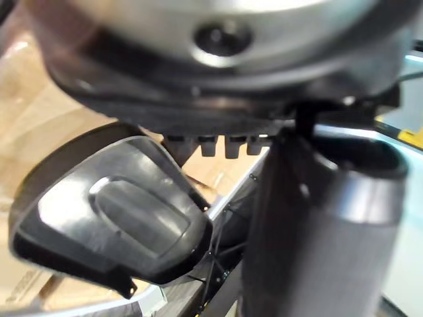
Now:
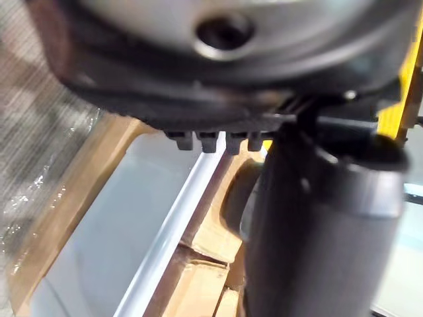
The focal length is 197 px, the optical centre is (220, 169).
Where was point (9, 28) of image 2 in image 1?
out of view
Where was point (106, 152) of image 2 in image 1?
out of view
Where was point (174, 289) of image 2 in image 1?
out of view
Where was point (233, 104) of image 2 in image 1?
on the gripper
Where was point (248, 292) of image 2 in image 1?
on the gripper
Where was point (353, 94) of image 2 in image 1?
moved
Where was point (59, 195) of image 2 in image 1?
out of view
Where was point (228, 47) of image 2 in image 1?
moved
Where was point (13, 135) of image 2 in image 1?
out of view
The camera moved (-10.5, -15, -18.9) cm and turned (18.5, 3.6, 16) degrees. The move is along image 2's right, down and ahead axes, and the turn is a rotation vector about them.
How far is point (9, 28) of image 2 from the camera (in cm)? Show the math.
In image 1: out of view, so can't triangulate
Depth by eye ≈ 45.6 cm
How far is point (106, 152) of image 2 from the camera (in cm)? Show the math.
In image 1: out of view, so can't triangulate
Depth by eye ≈ 52.1 cm
